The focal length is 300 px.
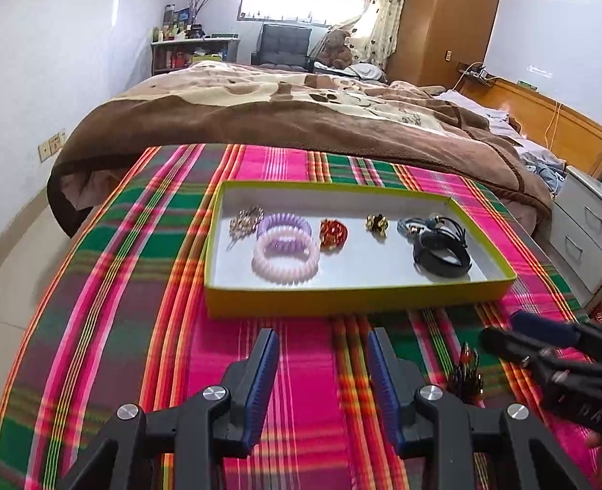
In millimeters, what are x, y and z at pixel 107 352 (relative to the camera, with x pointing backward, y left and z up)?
(-165, 136, -72)

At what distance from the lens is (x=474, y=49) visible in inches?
67.45

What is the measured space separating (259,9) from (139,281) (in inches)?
121.20

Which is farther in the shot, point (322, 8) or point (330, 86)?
point (322, 8)

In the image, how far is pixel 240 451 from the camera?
6.4 centimetres

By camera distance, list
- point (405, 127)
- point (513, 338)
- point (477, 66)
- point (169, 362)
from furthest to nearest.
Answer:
point (477, 66) → point (405, 127) → point (169, 362) → point (513, 338)

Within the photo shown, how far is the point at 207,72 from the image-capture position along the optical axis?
110.7 cm

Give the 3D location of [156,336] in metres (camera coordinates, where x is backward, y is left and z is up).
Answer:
(-0.184, 0.102, -0.062)

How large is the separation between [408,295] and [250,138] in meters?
0.630

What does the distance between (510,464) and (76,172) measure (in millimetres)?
947

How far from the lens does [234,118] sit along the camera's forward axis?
732 millimetres

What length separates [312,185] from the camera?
0.317m

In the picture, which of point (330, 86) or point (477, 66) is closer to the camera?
point (330, 86)

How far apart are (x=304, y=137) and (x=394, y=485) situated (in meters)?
0.753

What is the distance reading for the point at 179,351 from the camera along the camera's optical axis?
17.8cm

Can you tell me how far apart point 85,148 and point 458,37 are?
2.496m

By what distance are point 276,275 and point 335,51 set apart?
9.164 ft

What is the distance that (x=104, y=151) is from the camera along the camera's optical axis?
24.99 inches

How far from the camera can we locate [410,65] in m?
2.023

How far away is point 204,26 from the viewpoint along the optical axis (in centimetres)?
218.8

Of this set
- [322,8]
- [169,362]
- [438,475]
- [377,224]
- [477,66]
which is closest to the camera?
[438,475]

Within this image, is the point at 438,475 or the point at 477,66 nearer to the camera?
the point at 438,475

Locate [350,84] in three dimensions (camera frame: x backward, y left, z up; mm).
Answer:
(-1354, -238, 828)
